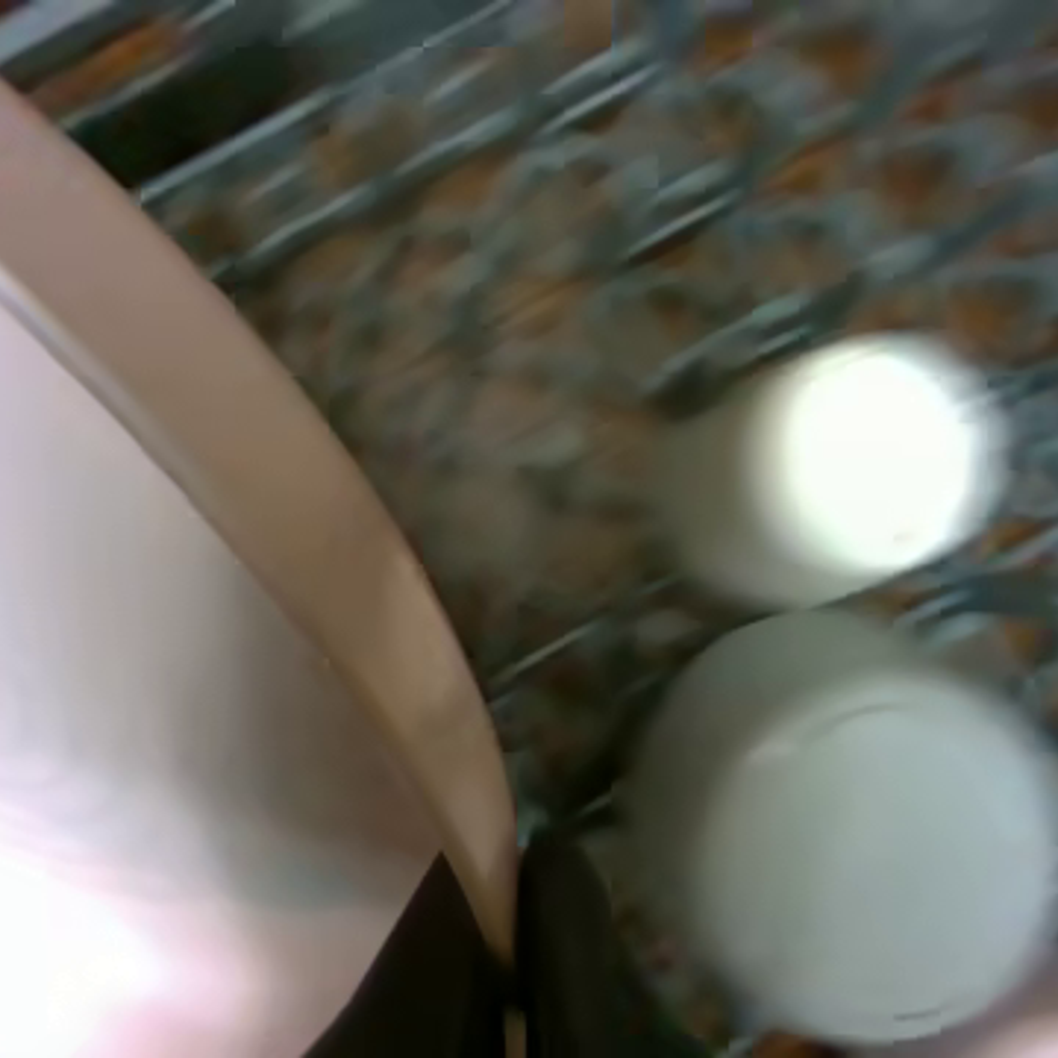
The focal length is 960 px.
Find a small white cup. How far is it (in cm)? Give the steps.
Location: (833, 474)
Opposite edges: (789, 365), (879, 579)
Size in the image = sqrt((879 - 789)^2 + (579 - 365)^2) = 232 px
Actual size: about 5.5 cm
Distance = focal length * actual size / size in the image = 960 * 5.5 / 232 = 22.8 cm
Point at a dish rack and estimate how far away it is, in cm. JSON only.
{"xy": [527, 230], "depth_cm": 33.2}
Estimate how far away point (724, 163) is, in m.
0.329
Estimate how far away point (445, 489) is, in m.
0.331
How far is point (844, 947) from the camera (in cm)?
23.7
